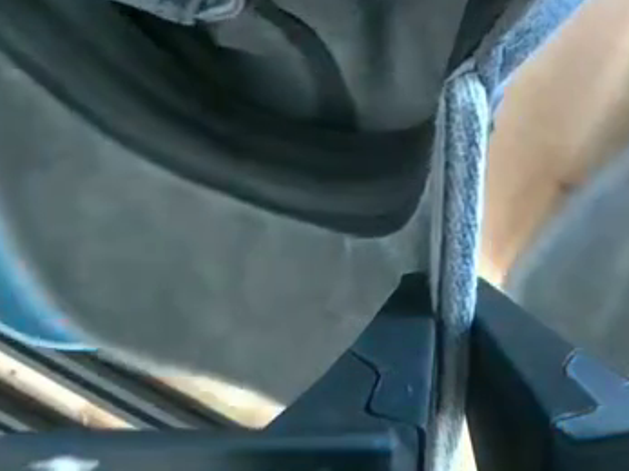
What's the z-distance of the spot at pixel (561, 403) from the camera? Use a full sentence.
The estimated depth of the spot at pixel (561, 403) from the camera is 6.0 centimetres.
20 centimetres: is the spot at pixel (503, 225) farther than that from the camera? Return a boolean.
true
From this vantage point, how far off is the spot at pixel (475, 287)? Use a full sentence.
The estimated depth of the spot at pixel (475, 287) from the camera is 9.2 centimetres.
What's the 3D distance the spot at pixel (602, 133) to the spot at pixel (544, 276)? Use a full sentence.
The actual distance between the spot at pixel (602, 133) and the spot at pixel (544, 276) is close to 7.5 centimetres.
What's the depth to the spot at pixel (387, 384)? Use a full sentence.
Looking through the camera, the spot at pixel (387, 384) is about 6.7 centimetres away.
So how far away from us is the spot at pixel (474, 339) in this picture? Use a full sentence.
Relative to the camera, the spot at pixel (474, 339) sits at a depth of 8.5 centimetres.
